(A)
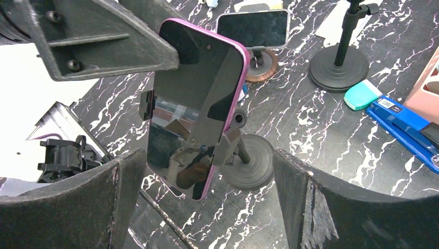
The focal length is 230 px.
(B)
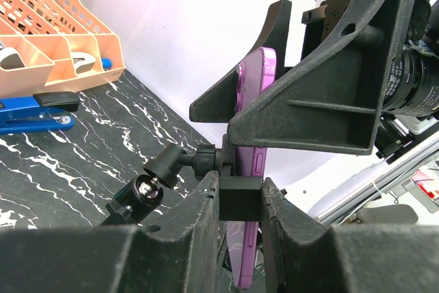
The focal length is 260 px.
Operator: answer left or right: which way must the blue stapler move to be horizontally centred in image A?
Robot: Left
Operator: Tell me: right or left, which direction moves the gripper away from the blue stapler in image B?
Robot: Right
